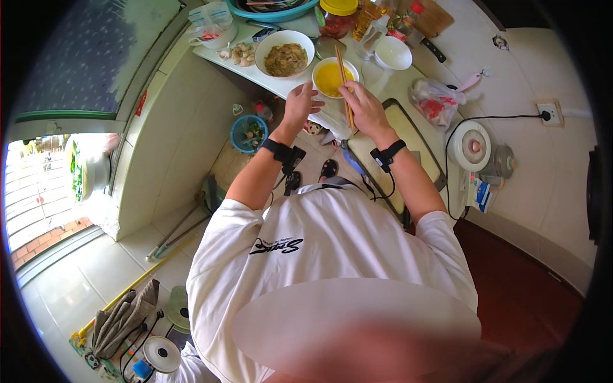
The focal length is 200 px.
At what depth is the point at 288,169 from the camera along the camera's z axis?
439 mm

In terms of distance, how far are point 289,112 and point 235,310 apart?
373mm

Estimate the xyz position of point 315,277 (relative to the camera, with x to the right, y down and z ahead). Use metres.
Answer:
(0.015, 0.101, 0.225)

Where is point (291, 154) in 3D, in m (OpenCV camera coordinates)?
(-0.025, -0.089, 0.418)

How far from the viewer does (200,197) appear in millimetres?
1288

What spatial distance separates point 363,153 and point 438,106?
329 millimetres

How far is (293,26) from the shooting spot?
0.427 m

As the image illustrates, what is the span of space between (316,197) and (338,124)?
8.77 inches

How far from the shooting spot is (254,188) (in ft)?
1.201

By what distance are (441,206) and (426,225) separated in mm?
73

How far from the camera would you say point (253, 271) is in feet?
0.751

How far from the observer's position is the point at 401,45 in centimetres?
37.2

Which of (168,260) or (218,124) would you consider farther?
(218,124)

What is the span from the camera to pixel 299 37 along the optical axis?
38.3cm

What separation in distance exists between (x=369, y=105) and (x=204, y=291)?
451mm

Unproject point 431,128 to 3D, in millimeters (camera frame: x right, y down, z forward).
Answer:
(504, -261, 619)

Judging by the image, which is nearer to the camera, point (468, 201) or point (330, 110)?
point (330, 110)

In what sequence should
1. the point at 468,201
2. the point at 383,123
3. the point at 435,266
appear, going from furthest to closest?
the point at 468,201
the point at 383,123
the point at 435,266

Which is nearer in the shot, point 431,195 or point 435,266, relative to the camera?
point 435,266

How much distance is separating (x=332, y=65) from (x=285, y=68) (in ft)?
0.398

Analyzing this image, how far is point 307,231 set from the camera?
29.7 cm

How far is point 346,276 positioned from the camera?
0.741 feet

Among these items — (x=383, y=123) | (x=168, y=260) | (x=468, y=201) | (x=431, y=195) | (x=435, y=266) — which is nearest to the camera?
(x=435, y=266)
